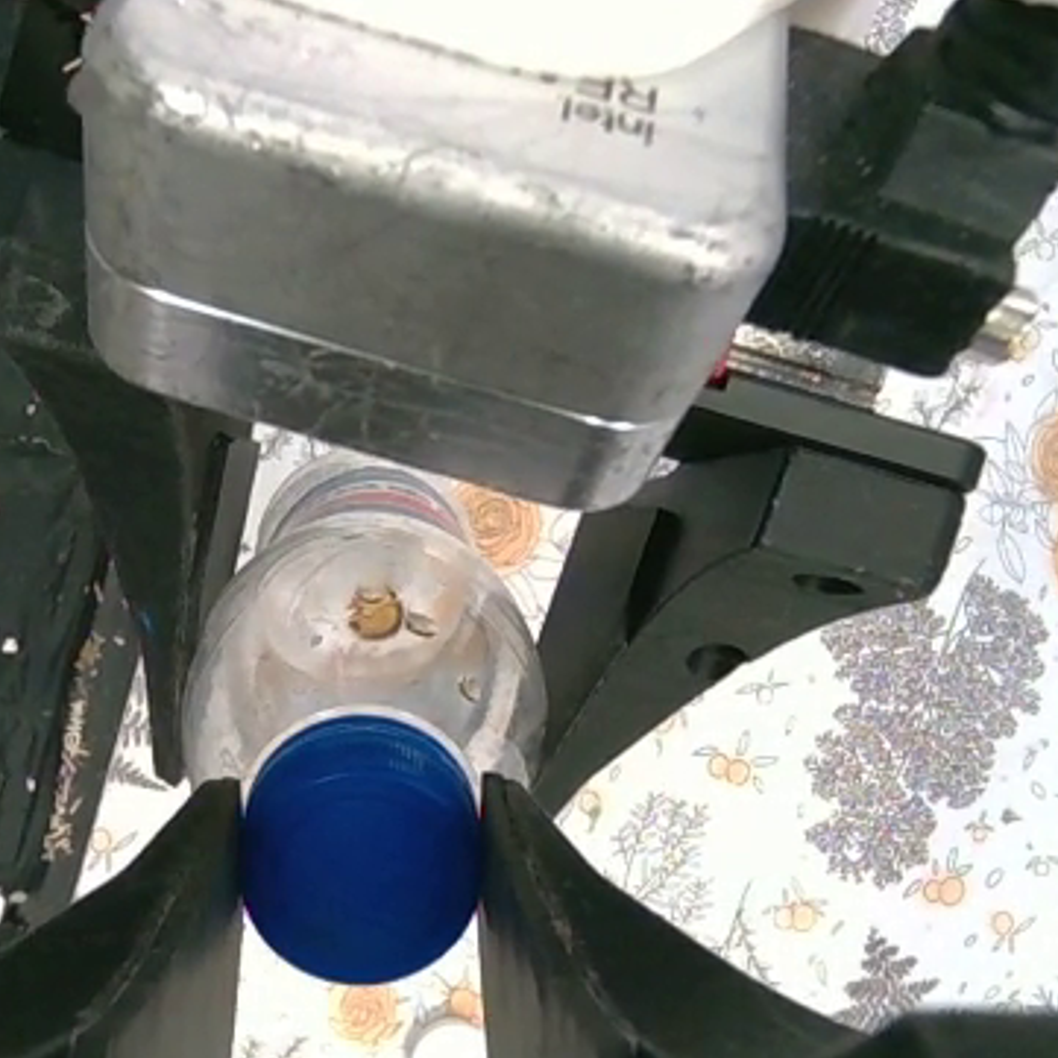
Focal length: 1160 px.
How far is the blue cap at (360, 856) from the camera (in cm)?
14.3
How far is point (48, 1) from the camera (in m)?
0.44
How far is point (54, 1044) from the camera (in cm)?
6.6
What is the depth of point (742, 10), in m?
0.07
